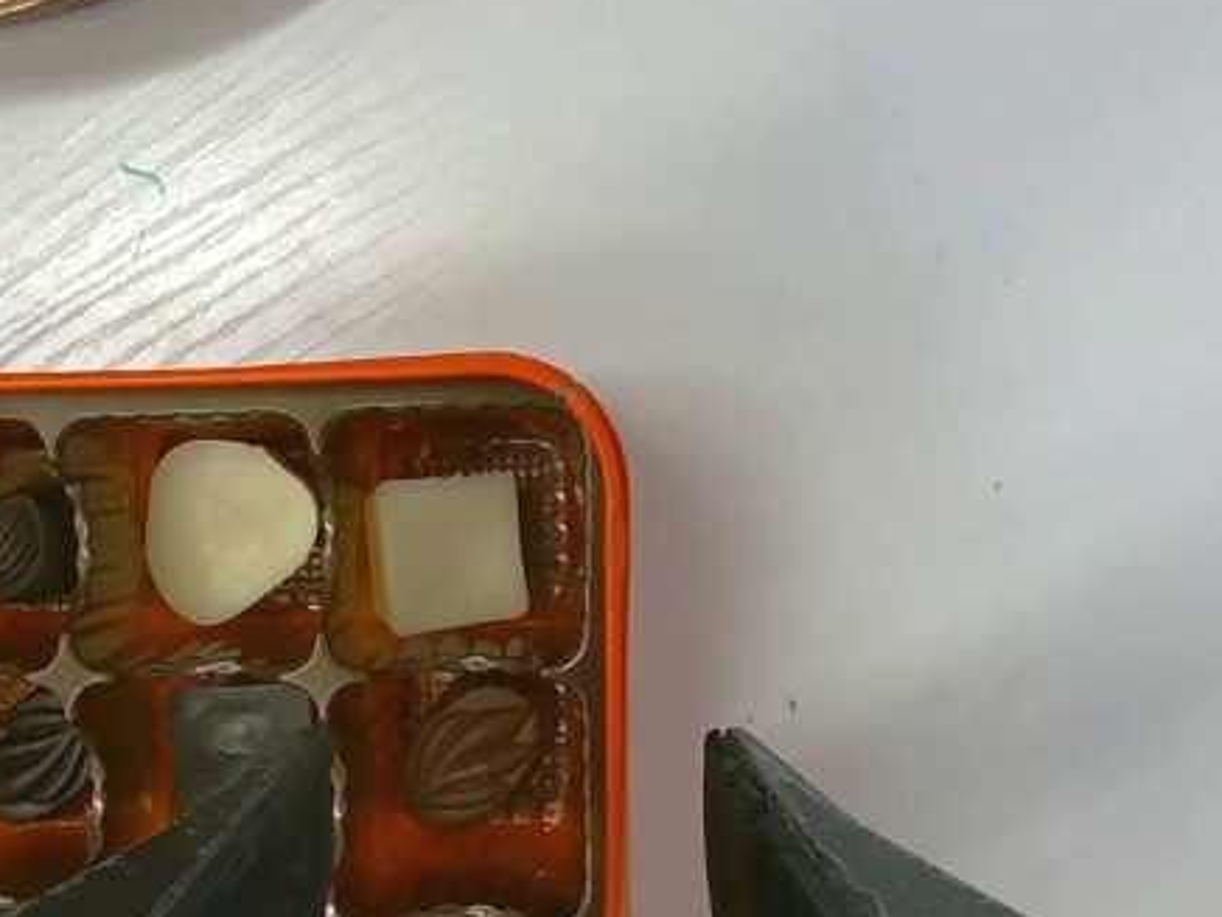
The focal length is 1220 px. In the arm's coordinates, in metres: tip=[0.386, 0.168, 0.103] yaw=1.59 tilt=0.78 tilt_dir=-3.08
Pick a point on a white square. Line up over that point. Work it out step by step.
White square: at (447, 539)
Spot straight below the gripper: (532, 668)
Gap right in the image ≈ -0.016 m
Gap up in the image ≈ 0.023 m
Image right, in the arm's axes = (cos(yaw), sin(yaw)) = (cos(1.59), sin(1.59)) = (-0.019, 1.000)
Image up, in the arm's axes = (-sin(yaw), cos(yaw)) = (-1.000, -0.019)
Move = gap right · image right + gap up · image up = -0.016 · (-0.019, 1.000) + 0.023 · (-1.000, -0.019) = (-0.023, -0.016) m
Target = tip + move = (0.386, 0.168) + (-0.023, -0.016) = (0.363, 0.152) m
Distance to move = √((-0.023)² + (-0.016)²) = 0.028 m
Lined up already (within 0.02 m)? 0.028 ≥ 0.02, so no
